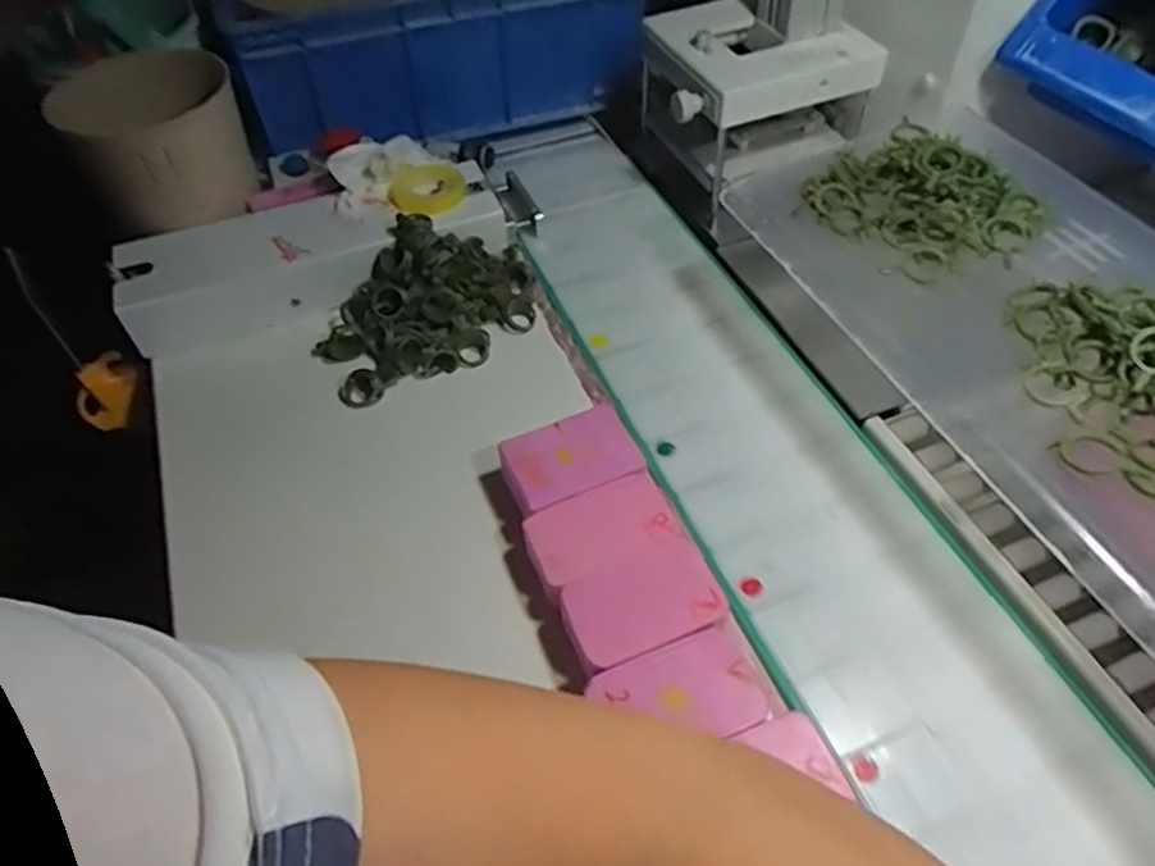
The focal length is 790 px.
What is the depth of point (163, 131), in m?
0.494
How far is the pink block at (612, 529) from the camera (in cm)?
40.5
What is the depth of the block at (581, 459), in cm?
43.0
